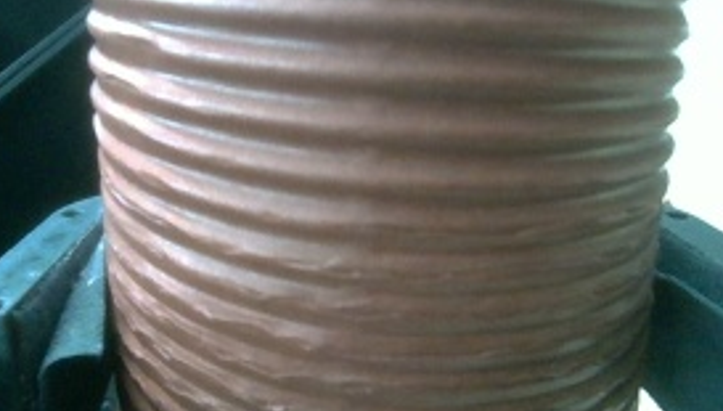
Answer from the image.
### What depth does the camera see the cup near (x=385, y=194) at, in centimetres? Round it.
I'd say 5 cm.

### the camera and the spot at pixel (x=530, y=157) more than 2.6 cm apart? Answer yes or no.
Yes.

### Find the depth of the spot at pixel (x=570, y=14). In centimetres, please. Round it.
Roughly 5 cm from the viewpoint.

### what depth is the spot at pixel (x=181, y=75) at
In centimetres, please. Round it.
The spot at pixel (x=181, y=75) sits about 5 cm away.

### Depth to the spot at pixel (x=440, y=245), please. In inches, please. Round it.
Depth: 2 in.

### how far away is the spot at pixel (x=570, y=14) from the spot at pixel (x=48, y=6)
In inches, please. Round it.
~55 in

